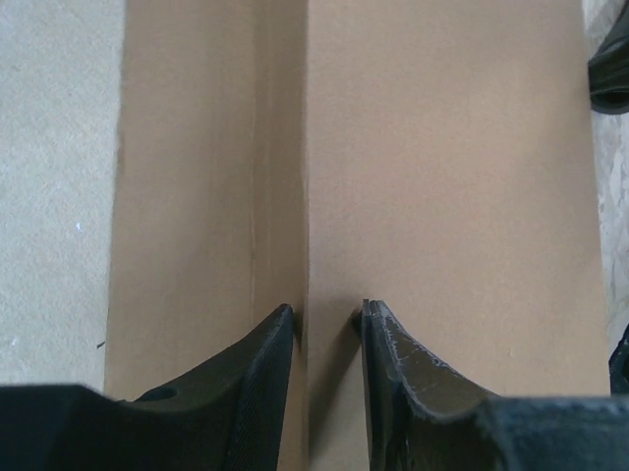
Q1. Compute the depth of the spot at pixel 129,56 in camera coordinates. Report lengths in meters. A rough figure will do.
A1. approx. 0.18 m

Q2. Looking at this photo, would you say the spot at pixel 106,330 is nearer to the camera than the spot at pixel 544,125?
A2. yes

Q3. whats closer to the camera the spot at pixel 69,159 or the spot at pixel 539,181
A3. the spot at pixel 69,159

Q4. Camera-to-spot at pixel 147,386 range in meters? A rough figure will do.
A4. approx. 0.18 m

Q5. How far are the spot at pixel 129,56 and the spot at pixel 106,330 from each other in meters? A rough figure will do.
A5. approx. 0.11 m

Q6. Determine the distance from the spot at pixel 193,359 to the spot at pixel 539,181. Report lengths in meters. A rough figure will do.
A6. approx. 0.18 m

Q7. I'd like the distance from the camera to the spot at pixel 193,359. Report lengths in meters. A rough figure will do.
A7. approx. 0.18 m

